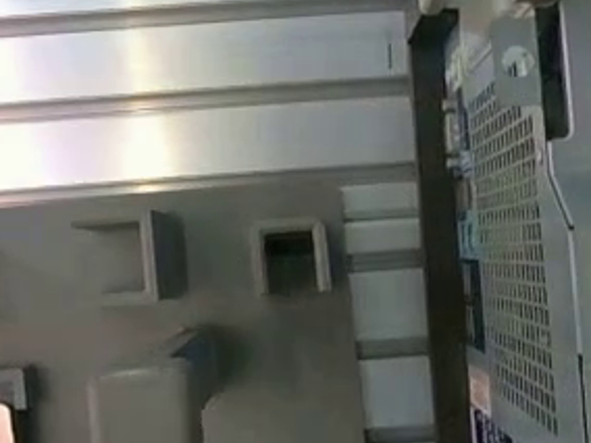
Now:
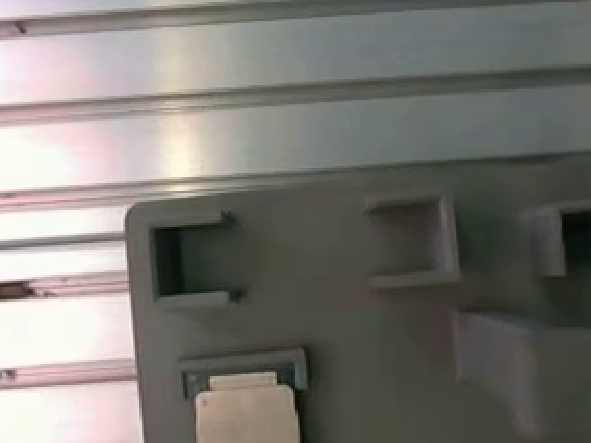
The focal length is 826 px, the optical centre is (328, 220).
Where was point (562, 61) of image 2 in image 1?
[302, 77]
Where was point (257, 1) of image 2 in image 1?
out of view
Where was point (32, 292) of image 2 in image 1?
out of view
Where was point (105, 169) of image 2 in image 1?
out of view
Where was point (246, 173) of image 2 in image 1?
out of view
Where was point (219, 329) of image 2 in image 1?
out of view
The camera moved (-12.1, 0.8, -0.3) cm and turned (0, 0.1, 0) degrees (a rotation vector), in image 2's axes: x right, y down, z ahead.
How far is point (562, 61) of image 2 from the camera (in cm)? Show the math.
In image 1: (302, 77)
Lens distortion: small
Corrected for the turn = (302, 77) rotated by (0, -0.1, 0) degrees = (301, 77)
Shift in x = 301 - 562 = -261 px
Pixels from centre = 301 - 328 = -27 px
Depth = (focal length × move right - pixels from centre × move ahead) / shift = (826 × (-12.1) - (-27) × (-0.3)) / (-261) = (-9994.6 - 8.1) / (-261) = -10002.7 / (-261) = 38.3 cm
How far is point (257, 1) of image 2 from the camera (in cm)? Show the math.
In image 1: out of view, so can't triangulate
Depth ≈ 37.9 cm
